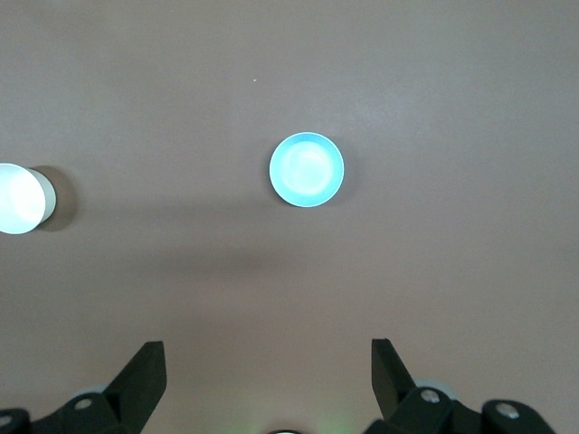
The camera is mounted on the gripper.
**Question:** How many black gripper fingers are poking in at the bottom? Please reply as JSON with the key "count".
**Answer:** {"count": 2}

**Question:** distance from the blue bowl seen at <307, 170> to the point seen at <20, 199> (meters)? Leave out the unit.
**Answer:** 0.486

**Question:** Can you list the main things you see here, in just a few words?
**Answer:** Blue round dish, white cup-like object, black gripper fingers, grey surface

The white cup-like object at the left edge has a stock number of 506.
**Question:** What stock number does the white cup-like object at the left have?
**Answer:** Its stock number is 506.

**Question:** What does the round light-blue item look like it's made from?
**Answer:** It looks like it is made of smooth plastic, though it could be another glossy material.

